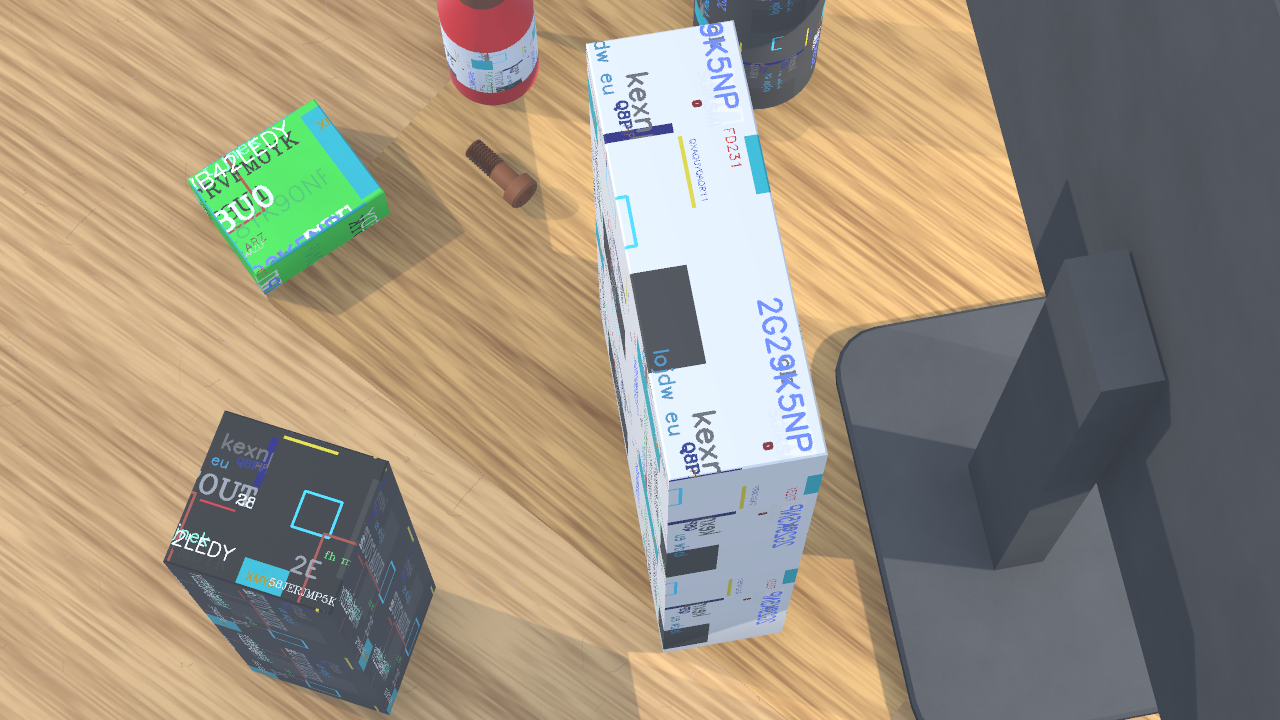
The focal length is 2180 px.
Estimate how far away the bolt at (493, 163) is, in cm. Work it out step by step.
Physical size ≈ 4.2 cm
Edges: (472, 143), (529, 199)
Apparent size = √((529 - 472)² + (199 - 143)²) = 80 px
Depth = focal length · physical size / apparent size = 2180 · 4.2 / 80 = 114.5 cm
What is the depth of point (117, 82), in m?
1.181
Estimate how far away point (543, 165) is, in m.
1.163
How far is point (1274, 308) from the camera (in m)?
0.699
